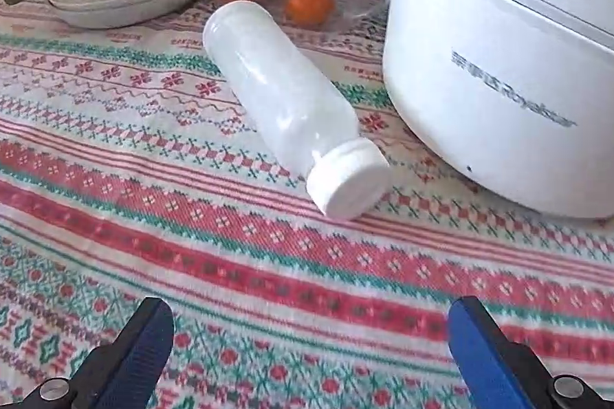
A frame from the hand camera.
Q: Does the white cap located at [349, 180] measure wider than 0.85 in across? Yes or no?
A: yes
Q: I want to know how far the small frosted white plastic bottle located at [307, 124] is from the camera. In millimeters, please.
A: ~192 mm
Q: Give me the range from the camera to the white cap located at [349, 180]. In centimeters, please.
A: ~18.2 cm
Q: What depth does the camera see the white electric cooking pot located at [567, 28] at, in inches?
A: ~5.3 in
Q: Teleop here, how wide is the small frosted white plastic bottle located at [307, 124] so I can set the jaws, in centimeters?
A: ~4.4 cm
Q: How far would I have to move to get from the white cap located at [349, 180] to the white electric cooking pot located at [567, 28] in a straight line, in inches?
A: ~4.4 in
